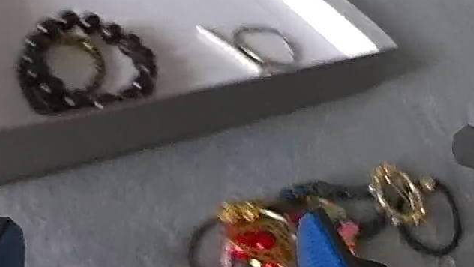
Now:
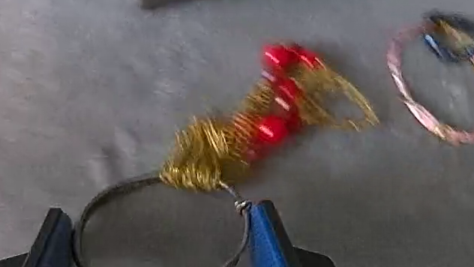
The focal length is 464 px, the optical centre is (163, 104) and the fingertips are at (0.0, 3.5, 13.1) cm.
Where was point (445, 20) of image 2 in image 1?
[311, 193]
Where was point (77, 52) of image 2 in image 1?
out of view
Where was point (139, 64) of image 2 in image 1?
out of view
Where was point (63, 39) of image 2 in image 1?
out of view
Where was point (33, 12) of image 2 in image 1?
out of view
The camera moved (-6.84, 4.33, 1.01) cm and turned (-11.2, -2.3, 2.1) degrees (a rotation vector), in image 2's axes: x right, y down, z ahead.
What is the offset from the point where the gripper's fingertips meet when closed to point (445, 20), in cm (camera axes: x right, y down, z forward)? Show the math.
Match in image 1: (311, 193)
Lens distortion: too large to triangulate
Depth by eye ≈ 21.9 cm
Right of the camera ≈ 15.6 cm
Down from the camera ≈ -4.6 cm
From the fingertips = (right, down, depth) − fingertips = (15.6, -4.6, 21.9) − (0.0, 3.5, 13.1) = (15.6, -8.1, 8.8) cm
Is that point where the fingertips would close? no
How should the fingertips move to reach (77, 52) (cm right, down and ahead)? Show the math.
Match in image 1: out of view, so can't triangulate
Depth by eye ≈ 17.6 cm
Right of the camera = (x − centre x) × depth ÷ focal length = (77 − 163) × 17.6 ÷ 464 = -3.3 cm
Down from the camera = (y − centre y) × depth ÷ focal length = (52 − 104) × 17.6 ÷ 464 = -2.0 cm
From the fingertips = (right, down, depth) − fingertips = (-3.3, -2.0, 17.6) − (0.0, 3.5, 13.1) = (-3.3, -5.5, 4.5) cm
Is that point where the fingertips would close? no
